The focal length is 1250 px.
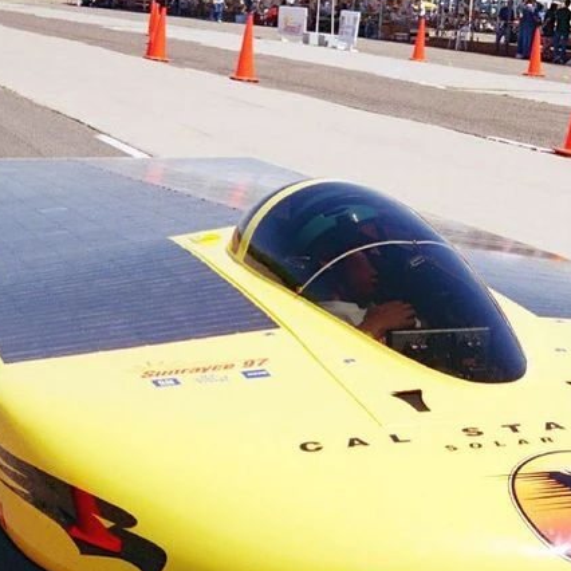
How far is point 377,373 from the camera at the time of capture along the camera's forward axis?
12.1 ft

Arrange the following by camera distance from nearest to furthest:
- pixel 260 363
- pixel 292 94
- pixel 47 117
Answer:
pixel 260 363, pixel 47 117, pixel 292 94

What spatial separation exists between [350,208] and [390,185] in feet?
24.7

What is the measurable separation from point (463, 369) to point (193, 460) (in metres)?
0.98

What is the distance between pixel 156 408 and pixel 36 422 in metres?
0.32

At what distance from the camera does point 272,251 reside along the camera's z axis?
448cm

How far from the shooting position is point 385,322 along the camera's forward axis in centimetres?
390

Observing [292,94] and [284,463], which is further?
[292,94]

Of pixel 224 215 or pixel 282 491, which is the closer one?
pixel 282 491

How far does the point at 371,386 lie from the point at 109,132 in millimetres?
11810

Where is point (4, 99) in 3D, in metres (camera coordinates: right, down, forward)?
(-4.03, -2.66, 17.89)

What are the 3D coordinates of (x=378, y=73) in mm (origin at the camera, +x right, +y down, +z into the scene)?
(2043, -4662, 27527)

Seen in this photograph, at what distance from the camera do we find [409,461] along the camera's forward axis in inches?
125

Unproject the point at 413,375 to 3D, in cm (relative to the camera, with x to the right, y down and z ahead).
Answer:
(38, 27, 368)

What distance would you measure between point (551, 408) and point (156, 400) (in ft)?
3.68

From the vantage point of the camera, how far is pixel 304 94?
829 inches

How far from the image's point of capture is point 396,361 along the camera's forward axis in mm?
3762

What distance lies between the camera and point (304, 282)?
4229 millimetres

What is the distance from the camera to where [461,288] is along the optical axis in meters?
4.06

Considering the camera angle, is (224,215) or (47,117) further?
(47,117)

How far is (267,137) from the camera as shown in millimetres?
15278

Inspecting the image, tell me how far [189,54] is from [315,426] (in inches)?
1099

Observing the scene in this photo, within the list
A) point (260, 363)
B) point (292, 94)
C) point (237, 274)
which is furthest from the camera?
point (292, 94)
